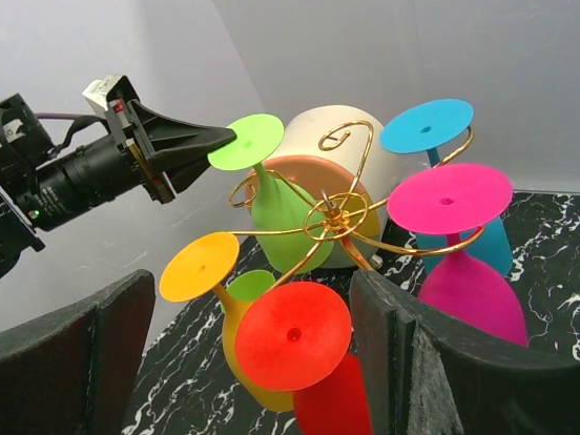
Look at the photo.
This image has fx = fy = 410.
which one closer to camera, point (x=520, y=71) or point (x=56, y=390)?
I'd say point (x=56, y=390).

How much distance separates the camera from point (x=224, y=94) (cm)? No need to be exact.
Depth: 92 centimeters.

I wonder if point (x=443, y=123) is further away from the camera than point (x=240, y=407). (Y/N)
N.

Has point (x=106, y=310) got more than 7 centimeters of space between it and the camera? (Y/N)
Y.

Give me the range from the camera to point (x=442, y=17). [cm] No need to be exact.
Point (x=442, y=17) sits about 66 centimeters away.

